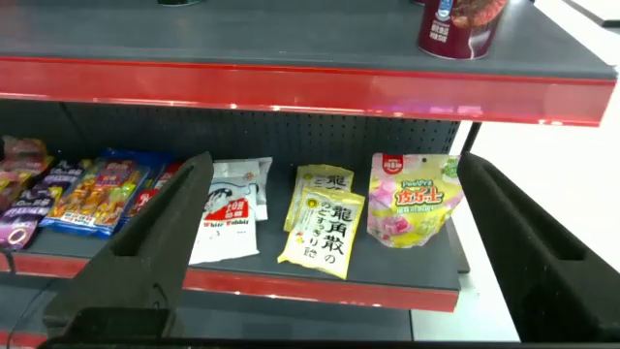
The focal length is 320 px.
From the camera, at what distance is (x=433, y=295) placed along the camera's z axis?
584 millimetres

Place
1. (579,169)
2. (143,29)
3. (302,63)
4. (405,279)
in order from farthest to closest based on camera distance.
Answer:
(579,169) → (405,279) → (143,29) → (302,63)

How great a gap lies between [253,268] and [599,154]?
70.66 inches

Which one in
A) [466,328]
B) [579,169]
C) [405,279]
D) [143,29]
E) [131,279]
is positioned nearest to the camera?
[131,279]

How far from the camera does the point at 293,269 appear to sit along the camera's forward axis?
23.69 inches

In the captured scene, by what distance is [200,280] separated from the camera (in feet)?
2.021

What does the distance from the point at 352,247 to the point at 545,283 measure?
1.871 ft

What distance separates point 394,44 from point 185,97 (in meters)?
0.205

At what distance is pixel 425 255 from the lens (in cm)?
62.8

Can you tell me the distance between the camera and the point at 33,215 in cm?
68.3

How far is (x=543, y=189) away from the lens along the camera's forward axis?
55.14 inches

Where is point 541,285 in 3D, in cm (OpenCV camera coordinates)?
(5.7, 2.7, 7.9)

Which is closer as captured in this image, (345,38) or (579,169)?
(345,38)

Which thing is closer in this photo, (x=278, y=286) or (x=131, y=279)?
(x=131, y=279)

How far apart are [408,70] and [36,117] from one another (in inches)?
35.60

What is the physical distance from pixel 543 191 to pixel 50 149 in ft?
5.895

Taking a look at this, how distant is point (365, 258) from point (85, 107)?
714 mm

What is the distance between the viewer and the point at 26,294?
99.6 cm

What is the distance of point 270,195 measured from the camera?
727 mm

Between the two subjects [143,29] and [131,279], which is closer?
[131,279]

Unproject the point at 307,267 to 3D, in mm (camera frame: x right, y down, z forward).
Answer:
(-7, 168, 600)

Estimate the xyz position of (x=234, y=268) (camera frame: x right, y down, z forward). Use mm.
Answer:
(-145, 172, 605)

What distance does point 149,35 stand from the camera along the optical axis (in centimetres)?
33.7
